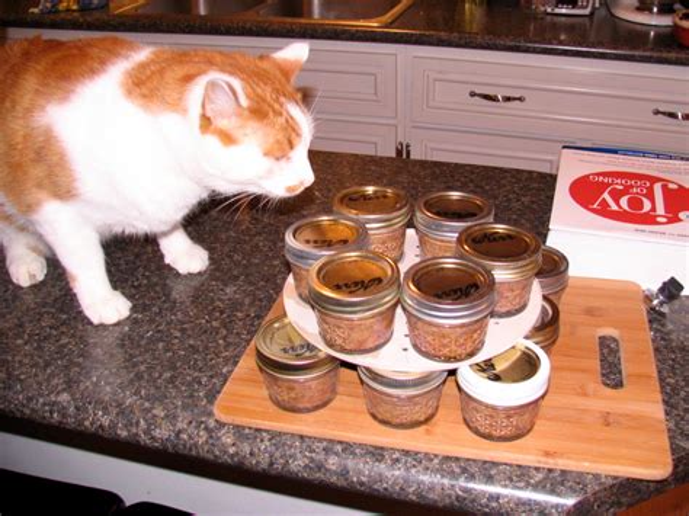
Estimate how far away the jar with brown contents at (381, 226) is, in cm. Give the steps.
Opposite edges: (332, 209), (411, 209)
Real size ≈ 10.2 cm
Size in the image = 411 − 332 = 79 px
Focal length ≈ 670 px
Distance = focal length × real size / size in the image = 670 × 10.2 / 79 = 86.5 cm
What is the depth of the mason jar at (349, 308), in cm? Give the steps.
Opposite edges: (355, 250), (355, 354)
Real size ≈ 10.9 cm
Size in the image = 354 − 250 = 104 px
Distance = focal length × real size / size in the image = 670 × 10.9 / 104 = 70.2 cm
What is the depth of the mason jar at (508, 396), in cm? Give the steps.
Opposite edges: (518, 340), (518, 439)
Real size ≈ 10.0 cm
Size in the image = 439 − 340 = 99 px
Distance = focal length × real size / size in the image = 670 × 10.0 / 99 = 67.7 cm
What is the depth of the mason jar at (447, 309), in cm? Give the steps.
Opposite edges: (447, 256), (447, 363)
Real size ≈ 11.1 cm
Size in the image = 363 − 256 = 107 px
Distance = focal length × real size / size in the image = 670 × 11.1 / 107 = 69.5 cm
